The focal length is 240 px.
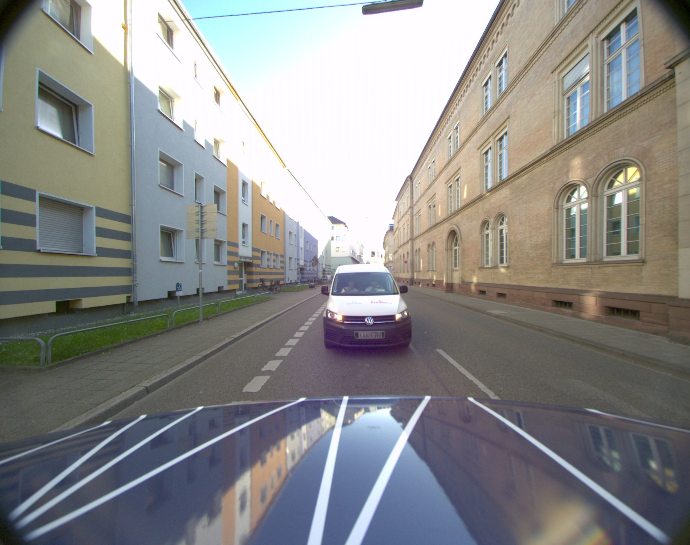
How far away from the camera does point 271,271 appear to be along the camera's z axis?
20495 mm

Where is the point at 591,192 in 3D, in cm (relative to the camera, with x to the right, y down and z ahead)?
(741, -252, 732)

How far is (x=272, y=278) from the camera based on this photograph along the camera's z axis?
67.4ft

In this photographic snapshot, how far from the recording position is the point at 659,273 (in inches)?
223

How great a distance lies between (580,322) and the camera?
753cm

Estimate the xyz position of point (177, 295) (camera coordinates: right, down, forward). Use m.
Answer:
(-6.36, 0.77, 9.15)

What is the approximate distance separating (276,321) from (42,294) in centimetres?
562

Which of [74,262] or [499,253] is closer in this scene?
[74,262]

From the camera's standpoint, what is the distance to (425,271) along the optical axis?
25.6m

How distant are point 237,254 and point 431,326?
39.3ft

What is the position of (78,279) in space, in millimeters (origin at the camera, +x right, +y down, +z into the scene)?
(-6948, 104, 6278)

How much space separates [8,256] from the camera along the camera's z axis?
496 centimetres

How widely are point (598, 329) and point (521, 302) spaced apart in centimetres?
349

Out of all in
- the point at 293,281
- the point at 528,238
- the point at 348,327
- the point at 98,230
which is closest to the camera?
the point at 348,327

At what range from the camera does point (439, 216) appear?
21220 millimetres

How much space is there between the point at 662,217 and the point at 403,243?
3133 cm

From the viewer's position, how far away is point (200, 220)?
709cm

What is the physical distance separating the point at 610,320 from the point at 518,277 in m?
4.05

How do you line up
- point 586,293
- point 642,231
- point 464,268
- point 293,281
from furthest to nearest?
point 293,281, point 464,268, point 586,293, point 642,231

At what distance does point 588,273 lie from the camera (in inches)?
293

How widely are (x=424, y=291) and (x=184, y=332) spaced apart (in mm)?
18861

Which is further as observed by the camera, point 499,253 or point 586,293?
point 499,253

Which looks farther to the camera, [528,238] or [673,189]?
[528,238]
